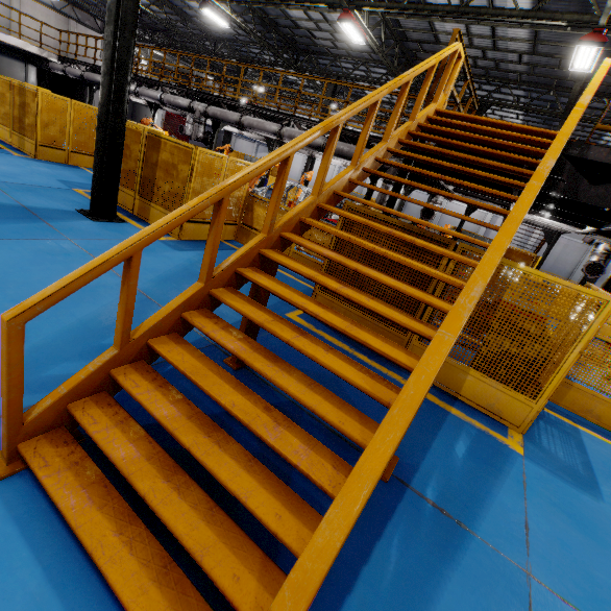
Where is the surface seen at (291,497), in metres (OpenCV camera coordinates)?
(-0.09, 1.24, 2.19)

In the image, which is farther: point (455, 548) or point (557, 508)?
point (557, 508)

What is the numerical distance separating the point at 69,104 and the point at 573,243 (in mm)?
33993

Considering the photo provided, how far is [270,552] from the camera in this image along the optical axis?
243cm

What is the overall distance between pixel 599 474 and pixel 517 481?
1698mm

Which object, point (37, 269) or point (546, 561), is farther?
point (37, 269)

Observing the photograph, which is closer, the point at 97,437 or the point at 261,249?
the point at 97,437

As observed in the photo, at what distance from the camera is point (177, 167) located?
26.0 ft

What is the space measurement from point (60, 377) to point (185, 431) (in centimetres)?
175

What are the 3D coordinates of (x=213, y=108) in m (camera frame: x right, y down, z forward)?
(-3.75, -7.99, 13.31)

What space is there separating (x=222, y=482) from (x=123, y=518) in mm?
663

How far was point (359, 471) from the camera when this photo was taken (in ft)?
4.45

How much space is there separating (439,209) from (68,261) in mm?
5710

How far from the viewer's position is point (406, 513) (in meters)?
3.11

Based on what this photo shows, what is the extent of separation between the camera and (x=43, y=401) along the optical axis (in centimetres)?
240

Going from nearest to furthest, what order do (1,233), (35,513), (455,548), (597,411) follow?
(35,513) < (455,548) < (1,233) < (597,411)

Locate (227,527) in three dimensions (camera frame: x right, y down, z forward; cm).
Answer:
(-48, 137, 209)

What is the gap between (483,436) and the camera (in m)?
4.67

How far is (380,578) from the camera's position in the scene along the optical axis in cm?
252

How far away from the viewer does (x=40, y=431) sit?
241cm

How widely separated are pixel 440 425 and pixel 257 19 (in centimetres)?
2271

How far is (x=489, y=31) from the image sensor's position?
12.4m

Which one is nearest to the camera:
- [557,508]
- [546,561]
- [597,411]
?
[546,561]
